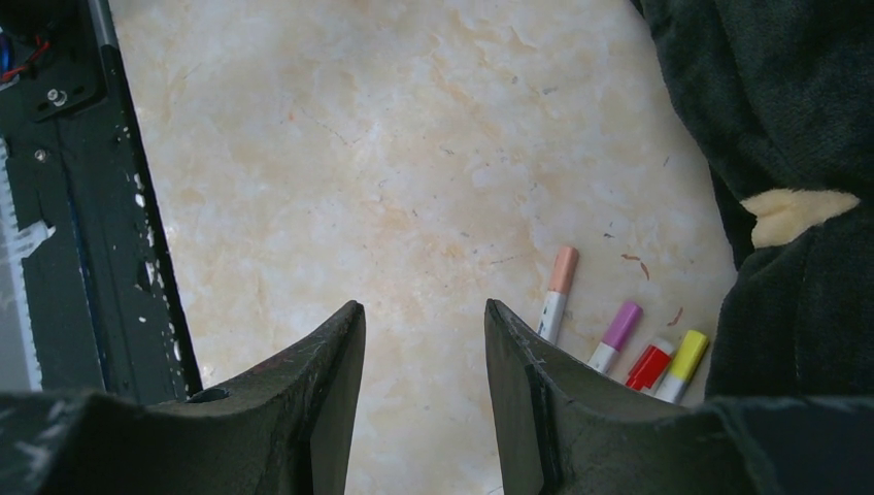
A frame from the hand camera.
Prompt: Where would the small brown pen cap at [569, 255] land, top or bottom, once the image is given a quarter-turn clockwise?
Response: bottom

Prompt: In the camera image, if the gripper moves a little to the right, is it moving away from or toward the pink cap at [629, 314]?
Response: toward

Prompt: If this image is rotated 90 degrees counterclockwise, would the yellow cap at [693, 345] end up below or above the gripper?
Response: above

